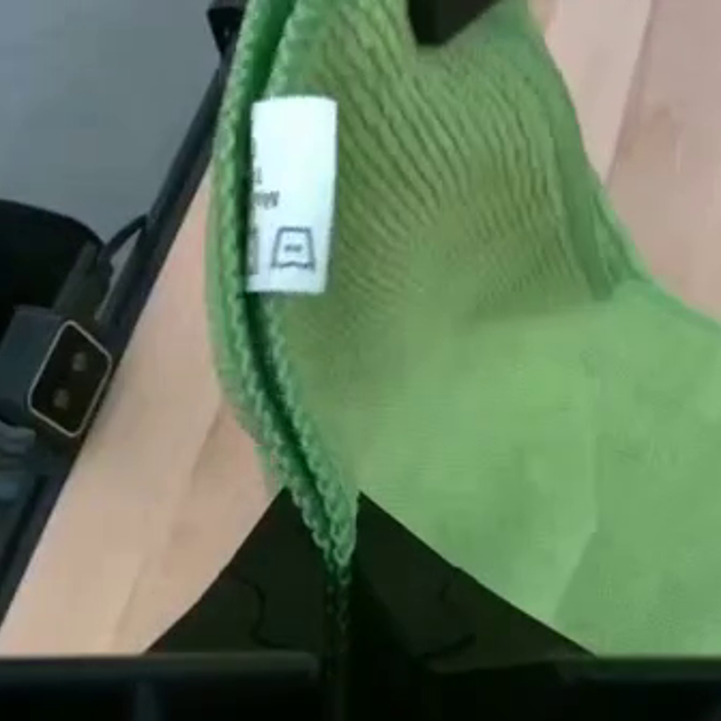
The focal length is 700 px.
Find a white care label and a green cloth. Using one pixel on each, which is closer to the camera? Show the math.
White care label: pixel (292, 119), depth ≈ 8.8 cm
Green cloth: pixel (683, 481), depth ≈ 26.0 cm
Comparison: 8.8 < 26.0
Closer to the camera: white care label
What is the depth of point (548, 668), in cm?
4.0
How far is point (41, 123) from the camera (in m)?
1.602
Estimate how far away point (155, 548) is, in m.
0.305
